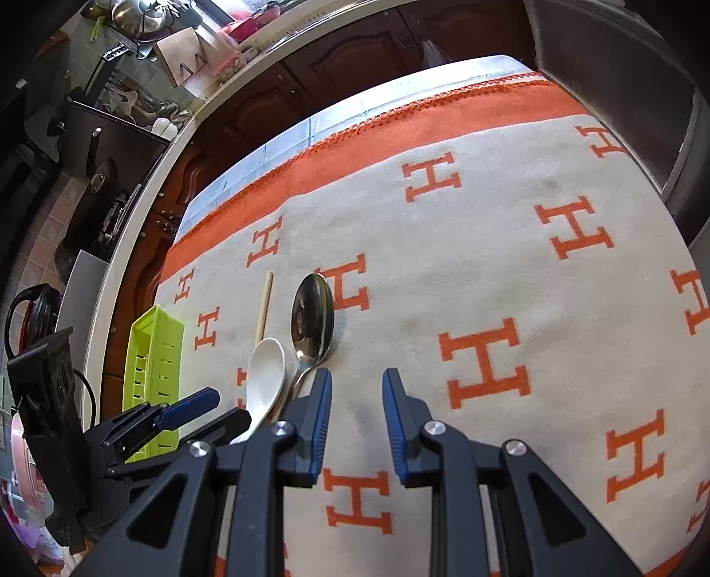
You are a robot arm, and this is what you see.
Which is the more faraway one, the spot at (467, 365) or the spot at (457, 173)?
The spot at (457, 173).
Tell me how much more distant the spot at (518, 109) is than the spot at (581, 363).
2.7 in.
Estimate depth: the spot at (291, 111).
26.6 in.
